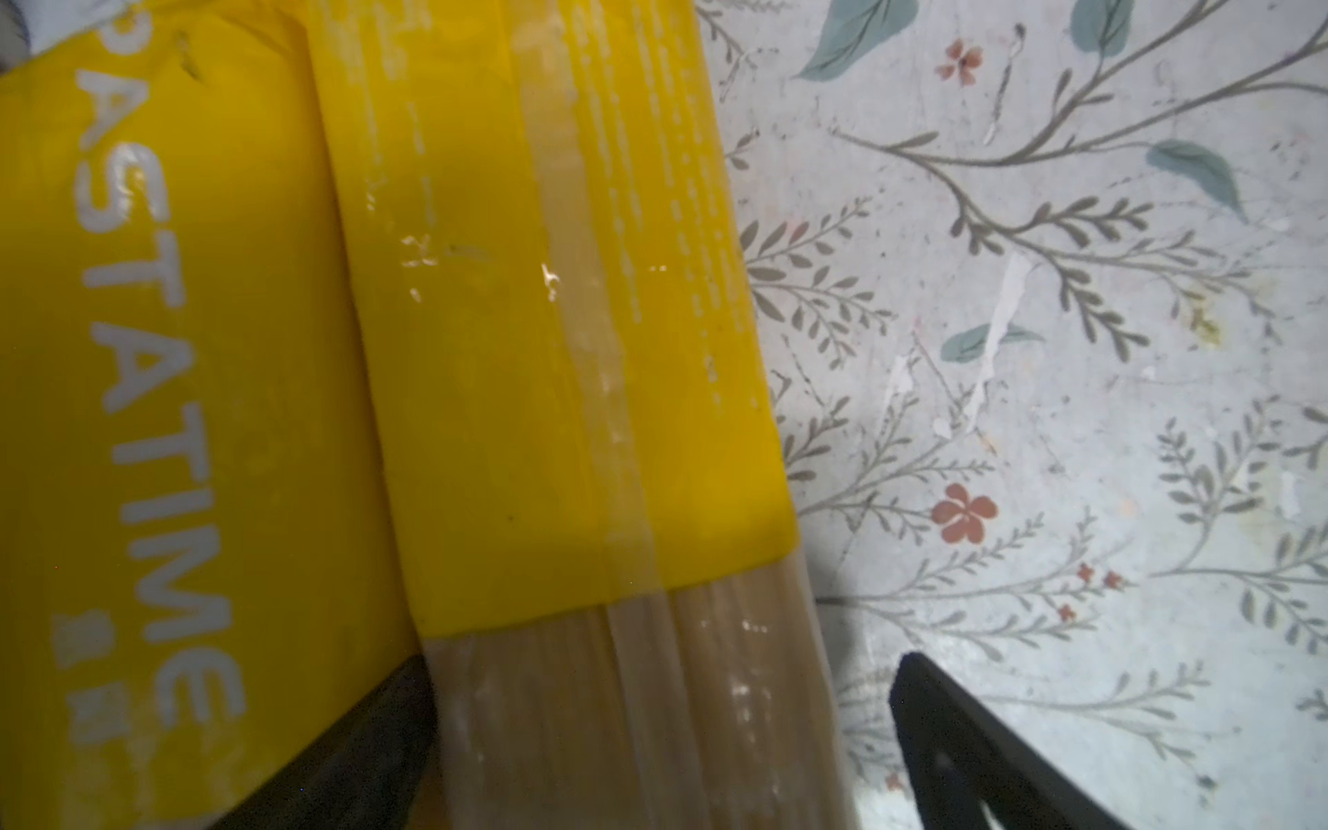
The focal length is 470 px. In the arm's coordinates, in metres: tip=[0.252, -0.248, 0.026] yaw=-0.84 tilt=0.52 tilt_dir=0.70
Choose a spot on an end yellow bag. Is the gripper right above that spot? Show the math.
End yellow bag: pixel (205, 624)
Spot straight below the gripper: (664, 677)
Gap right in the image ≈ -0.082 m
Gap up in the image ≈ 0.015 m
Image right, in the arm's axes = (cos(yaw), sin(yaw)) = (cos(-0.84), sin(-0.84)) = (0.667, -0.745)
Image up, in the arm's axes = (-sin(yaw), cos(yaw)) = (0.745, 0.667)
Move = gap right × image right + gap up × image up = -0.082 × (0.667, -0.745) + 0.015 × (0.745, 0.667) = (-0.044, 0.071) m
Target = tip + move = (0.252, -0.248) + (-0.044, 0.071) = (0.208, -0.177) m
Distance to move = √((-0.044)² + 0.071²) = 0.084 m
Lined up (within 0.02 m)? 0.084 ≥ 0.02, so no
